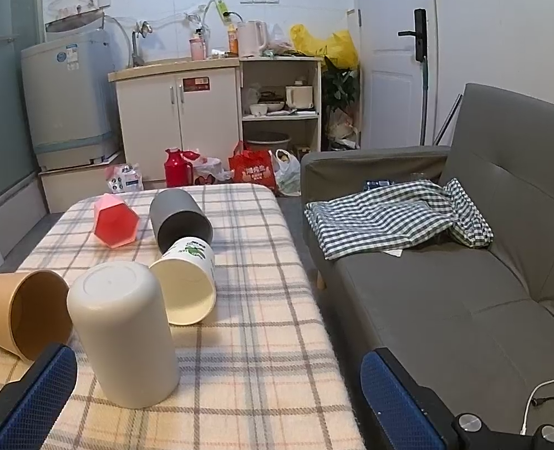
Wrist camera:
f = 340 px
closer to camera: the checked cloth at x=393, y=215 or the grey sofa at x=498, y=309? The grey sofa
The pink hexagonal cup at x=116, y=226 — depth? 445 mm
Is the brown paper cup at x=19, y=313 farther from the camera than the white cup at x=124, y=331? Yes
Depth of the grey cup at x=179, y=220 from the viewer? 418 mm
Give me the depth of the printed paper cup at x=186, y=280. 309 mm
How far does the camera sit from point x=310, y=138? 2209 mm
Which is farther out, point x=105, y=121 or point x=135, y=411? Point x=105, y=121
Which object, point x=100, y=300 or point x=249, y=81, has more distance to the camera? Point x=249, y=81
